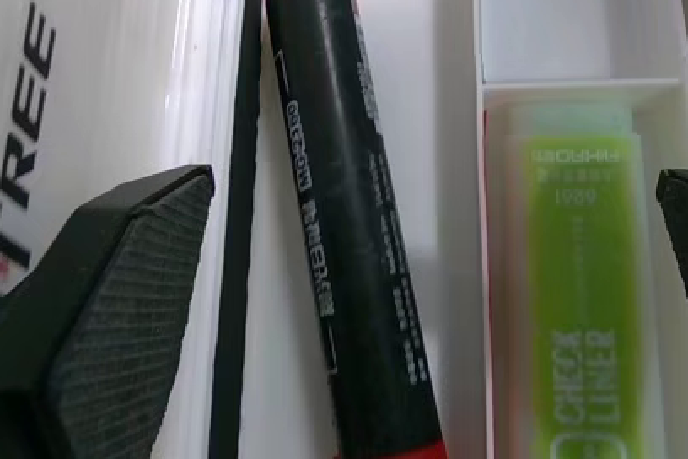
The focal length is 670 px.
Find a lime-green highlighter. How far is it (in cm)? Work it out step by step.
Pixel: (587, 426)
Endpoints: (512, 322), (654, 320)
Size in the image = √((654 − 512)² + (322 − 320)²) = 142 px
Actual size ≈ 2.5 cm
Depth = focal length × actual size ÷ size in the image = 670 × 2.5 ÷ 142 = 11.8 cm
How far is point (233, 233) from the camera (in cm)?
12.5
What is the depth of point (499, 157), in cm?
12.9
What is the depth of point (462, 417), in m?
0.12
